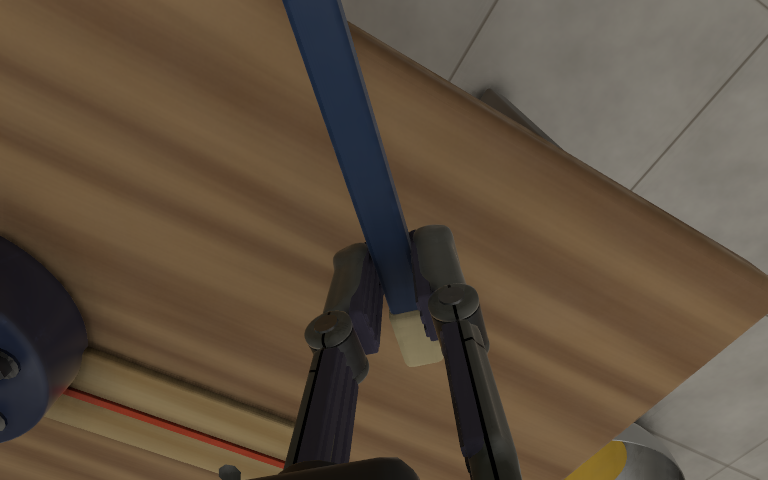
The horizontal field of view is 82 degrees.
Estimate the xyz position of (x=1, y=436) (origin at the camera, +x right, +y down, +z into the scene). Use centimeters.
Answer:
(-27.1, 13.9, 31.4)

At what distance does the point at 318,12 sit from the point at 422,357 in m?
0.11

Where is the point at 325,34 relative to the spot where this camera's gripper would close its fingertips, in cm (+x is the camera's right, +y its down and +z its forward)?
(-1.7, -6.0, -2.7)

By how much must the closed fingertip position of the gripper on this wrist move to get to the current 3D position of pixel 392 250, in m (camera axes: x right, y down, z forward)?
(-0.001, -0.010, 0.000)

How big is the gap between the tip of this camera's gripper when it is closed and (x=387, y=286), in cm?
0.7

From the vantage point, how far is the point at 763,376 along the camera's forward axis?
1305 millimetres

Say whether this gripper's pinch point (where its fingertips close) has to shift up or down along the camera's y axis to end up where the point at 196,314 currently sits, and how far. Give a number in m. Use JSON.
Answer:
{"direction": "down", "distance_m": 0.040}

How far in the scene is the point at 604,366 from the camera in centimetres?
33.3

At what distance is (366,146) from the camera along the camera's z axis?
114 mm

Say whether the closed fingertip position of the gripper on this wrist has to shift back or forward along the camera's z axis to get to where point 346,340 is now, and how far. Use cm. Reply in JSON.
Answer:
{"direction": "back", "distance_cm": 2.4}

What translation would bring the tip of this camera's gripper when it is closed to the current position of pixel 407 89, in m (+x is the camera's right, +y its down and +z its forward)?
(0.009, -0.094, 0.111)

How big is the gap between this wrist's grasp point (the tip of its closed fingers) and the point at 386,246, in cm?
1.1

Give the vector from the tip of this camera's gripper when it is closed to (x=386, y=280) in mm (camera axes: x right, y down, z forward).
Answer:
(-3, -1, 5)

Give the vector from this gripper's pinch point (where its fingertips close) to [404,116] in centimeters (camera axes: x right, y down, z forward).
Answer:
(0.8, -8.1, 11.8)

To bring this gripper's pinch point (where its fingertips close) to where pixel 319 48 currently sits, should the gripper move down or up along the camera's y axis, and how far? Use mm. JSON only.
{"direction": "up", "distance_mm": 57}

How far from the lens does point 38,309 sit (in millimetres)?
284

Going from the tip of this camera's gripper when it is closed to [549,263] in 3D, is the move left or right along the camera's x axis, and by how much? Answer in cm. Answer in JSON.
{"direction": "right", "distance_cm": 10.5}

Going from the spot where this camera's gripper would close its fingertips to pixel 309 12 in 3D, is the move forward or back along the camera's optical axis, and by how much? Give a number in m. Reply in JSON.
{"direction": "back", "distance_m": 0.029}
